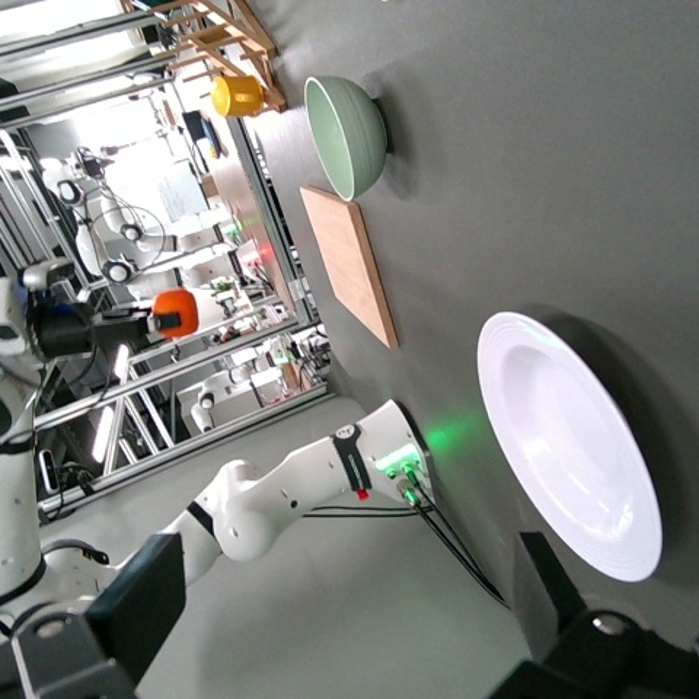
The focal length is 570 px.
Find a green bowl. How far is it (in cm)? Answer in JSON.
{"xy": [347, 136], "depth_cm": 55.5}
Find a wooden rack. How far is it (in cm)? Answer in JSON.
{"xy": [219, 29], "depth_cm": 102.0}
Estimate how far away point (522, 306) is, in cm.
47.0
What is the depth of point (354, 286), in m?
0.967
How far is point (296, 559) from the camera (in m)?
1.137
